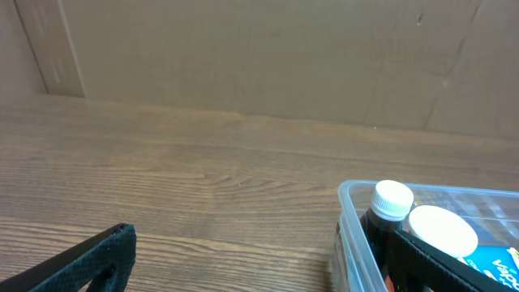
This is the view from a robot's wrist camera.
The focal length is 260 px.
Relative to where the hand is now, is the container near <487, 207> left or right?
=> right
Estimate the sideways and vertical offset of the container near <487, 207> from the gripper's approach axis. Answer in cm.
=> 22.5 right, 9.5 down
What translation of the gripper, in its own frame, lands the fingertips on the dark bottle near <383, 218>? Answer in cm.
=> 10.1 right, 7.5 down, 9.7 forward
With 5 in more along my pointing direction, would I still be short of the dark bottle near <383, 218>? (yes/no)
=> no
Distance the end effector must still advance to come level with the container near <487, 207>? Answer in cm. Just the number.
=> 13.5
